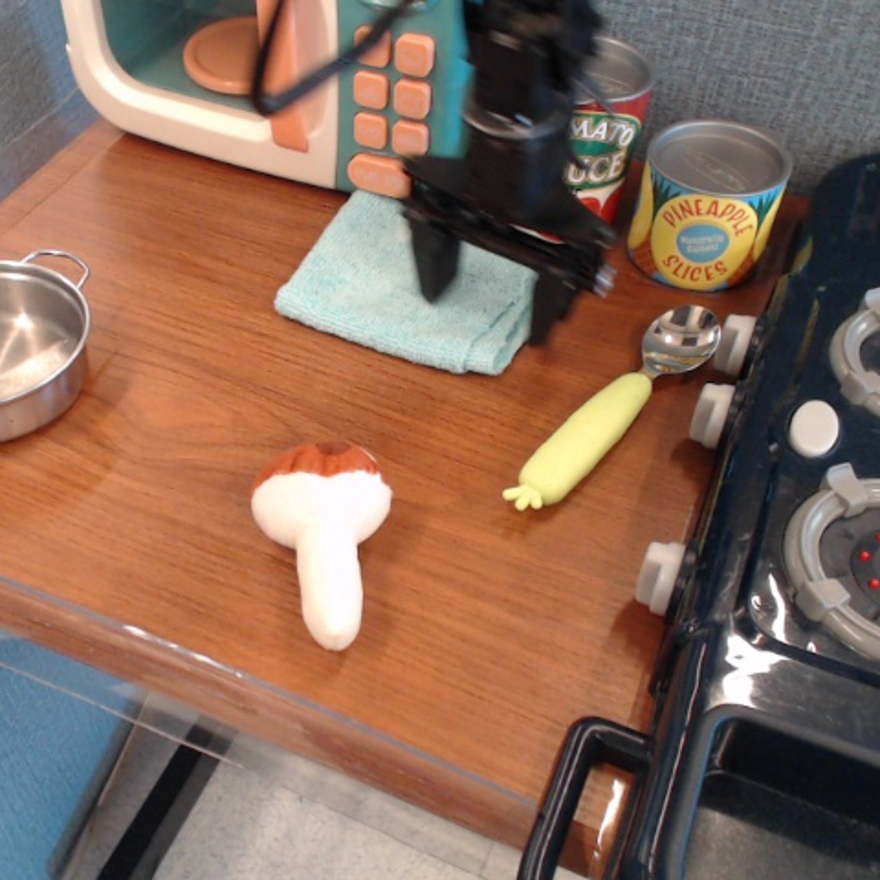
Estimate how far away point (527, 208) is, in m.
0.469
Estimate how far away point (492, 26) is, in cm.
41.7
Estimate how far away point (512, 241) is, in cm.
48.6
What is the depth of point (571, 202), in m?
0.474
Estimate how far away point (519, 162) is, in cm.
44.6
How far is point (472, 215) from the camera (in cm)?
49.8
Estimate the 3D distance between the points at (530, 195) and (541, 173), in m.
0.010
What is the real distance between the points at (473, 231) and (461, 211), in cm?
1.2
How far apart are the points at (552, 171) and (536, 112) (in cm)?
4.9
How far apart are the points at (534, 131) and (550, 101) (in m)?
0.018
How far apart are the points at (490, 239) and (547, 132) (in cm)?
6.7
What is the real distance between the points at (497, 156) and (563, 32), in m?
0.063
